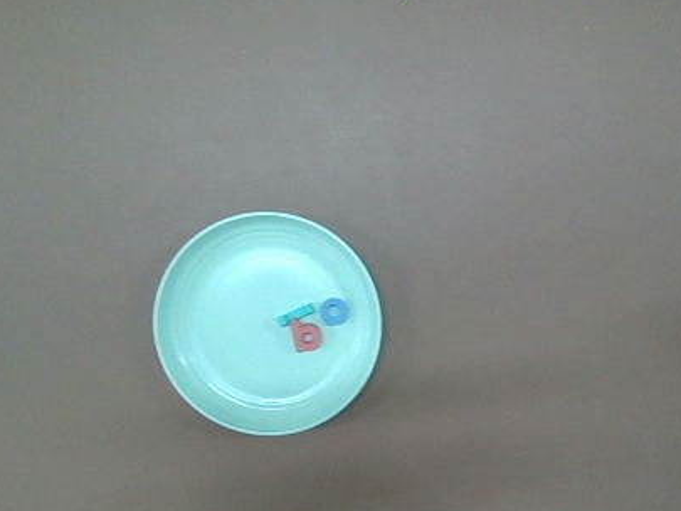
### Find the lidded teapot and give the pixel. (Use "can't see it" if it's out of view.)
can't see it

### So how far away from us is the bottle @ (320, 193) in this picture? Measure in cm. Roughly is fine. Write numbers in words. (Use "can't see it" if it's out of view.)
can't see it

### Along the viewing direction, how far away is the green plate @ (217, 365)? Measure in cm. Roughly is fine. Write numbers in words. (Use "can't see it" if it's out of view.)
Fifty-nine centimetres

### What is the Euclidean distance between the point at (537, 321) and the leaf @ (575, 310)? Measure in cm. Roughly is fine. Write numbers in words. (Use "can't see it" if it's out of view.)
can't see it

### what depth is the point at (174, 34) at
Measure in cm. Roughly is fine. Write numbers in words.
Fifty-nine centimetres

